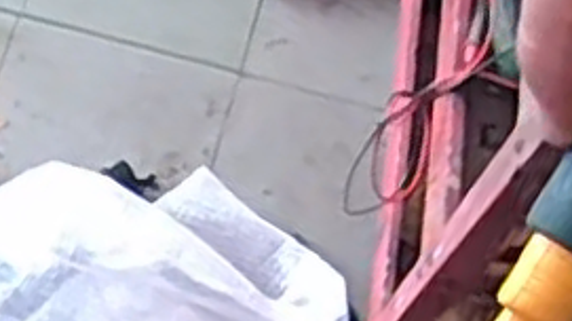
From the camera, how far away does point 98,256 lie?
129.8 centimetres

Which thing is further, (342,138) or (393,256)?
(342,138)

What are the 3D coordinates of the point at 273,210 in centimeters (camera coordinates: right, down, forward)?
(-1.6, 6.2, 150.9)

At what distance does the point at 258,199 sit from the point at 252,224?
0.078 meters

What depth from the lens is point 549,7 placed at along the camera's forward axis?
0.249m

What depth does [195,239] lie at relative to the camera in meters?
1.344

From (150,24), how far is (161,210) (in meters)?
0.312

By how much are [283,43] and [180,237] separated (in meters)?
0.347

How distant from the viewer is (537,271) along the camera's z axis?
0.875 ft

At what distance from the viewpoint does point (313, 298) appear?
4.606 ft

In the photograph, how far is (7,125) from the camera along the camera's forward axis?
4.991 ft

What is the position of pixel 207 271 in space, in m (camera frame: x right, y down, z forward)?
(-0.087, 0.124, 1.341)

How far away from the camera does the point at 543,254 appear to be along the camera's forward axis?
266 millimetres

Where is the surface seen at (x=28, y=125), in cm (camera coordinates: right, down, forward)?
(-32.9, -4.5, 152.5)

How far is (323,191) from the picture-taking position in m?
1.514

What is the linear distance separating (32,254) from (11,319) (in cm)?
7.4

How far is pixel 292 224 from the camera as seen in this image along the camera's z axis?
1.503 m

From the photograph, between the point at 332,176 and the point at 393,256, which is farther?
the point at 332,176

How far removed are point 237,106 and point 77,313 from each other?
15.50 inches

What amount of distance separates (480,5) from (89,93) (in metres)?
0.651
